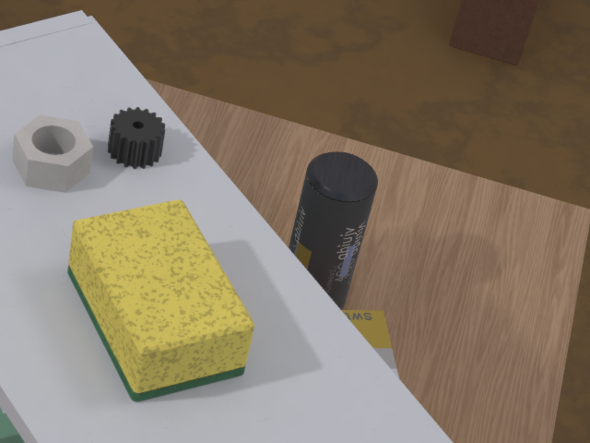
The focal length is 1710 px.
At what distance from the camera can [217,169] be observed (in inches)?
39.03

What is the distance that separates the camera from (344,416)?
0.87 m

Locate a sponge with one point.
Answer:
(159, 299)

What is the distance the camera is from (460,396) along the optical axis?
1.29 m

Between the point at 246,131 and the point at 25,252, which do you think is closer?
the point at 25,252

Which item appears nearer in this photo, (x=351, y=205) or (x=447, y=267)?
(x=351, y=205)

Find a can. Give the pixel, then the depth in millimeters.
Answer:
(333, 220), 1246 millimeters

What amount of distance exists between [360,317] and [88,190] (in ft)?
0.94

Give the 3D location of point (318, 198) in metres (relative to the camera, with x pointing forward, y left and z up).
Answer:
(1.239, -0.017, 0.016)

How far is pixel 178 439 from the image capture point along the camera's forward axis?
0.84 metres

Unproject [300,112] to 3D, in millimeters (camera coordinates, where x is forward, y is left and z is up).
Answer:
(2908, -9, 186)

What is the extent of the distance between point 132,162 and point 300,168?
0.48m

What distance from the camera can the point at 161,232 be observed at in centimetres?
89.1

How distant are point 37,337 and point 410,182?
2.077 feet

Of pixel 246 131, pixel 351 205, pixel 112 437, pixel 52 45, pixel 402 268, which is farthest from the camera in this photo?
pixel 246 131

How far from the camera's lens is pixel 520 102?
3.03m

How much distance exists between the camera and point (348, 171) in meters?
1.25

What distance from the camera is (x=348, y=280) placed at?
130.5cm

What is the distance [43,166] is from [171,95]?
0.55 meters
